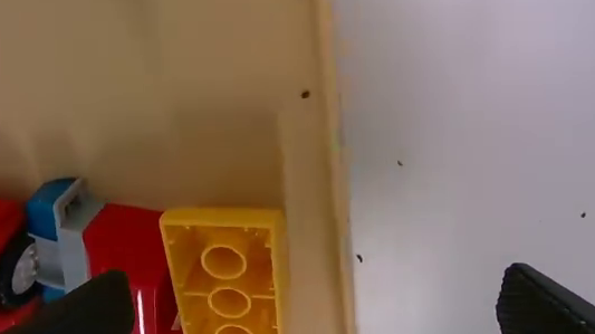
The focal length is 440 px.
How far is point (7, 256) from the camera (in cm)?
13.4
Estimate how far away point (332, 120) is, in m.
0.13
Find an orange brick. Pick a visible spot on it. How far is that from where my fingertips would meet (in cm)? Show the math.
Where the fingertips would meet: pixel (316, 291), depth ≈ 9.5 cm
Orange brick: pixel (222, 297), depth ≈ 13.7 cm
Ahead = object depth − fingertip depth = 13.7 − 9.5 = 4.2 cm
Right of the fingertips ≈ -2.9 cm
Down from the fingertips ≈ 1.8 cm
Straight-line distance = √(ahead² + right² + down²) = √(4.2² + (-2.9)² + 1.8²) = 5.4 cm
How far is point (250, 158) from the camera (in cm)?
13.6
